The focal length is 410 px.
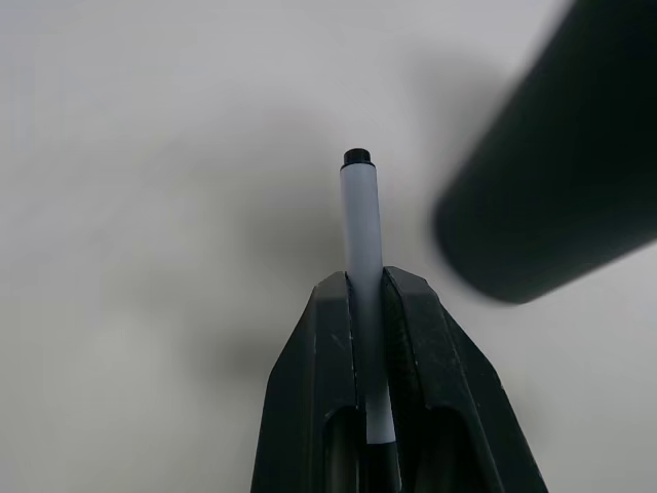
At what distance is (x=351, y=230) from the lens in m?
0.095

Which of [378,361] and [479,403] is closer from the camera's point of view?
[479,403]

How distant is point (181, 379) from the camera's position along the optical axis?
110 millimetres

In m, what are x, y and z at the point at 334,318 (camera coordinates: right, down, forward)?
(0.001, 0.013, 0.072)

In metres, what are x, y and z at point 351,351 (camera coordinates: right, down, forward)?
(0.004, 0.017, 0.065)

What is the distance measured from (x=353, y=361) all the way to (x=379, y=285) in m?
0.029

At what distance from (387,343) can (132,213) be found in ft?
0.325

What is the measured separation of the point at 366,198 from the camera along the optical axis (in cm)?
9.6

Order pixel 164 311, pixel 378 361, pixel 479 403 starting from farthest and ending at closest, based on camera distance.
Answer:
pixel 164 311 → pixel 378 361 → pixel 479 403

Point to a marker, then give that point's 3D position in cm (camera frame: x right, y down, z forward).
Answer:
[362, 221], at (0.8, -0.6, 9.4)

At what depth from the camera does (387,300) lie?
8.3 centimetres

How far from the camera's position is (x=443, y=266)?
0.514ft

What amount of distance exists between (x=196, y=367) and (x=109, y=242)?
5.0cm

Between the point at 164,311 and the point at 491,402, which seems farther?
the point at 164,311

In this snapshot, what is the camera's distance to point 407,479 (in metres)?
0.067

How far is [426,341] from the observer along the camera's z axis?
0.065 meters

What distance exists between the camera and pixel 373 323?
0.086m

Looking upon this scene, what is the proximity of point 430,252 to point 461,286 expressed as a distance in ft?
0.057
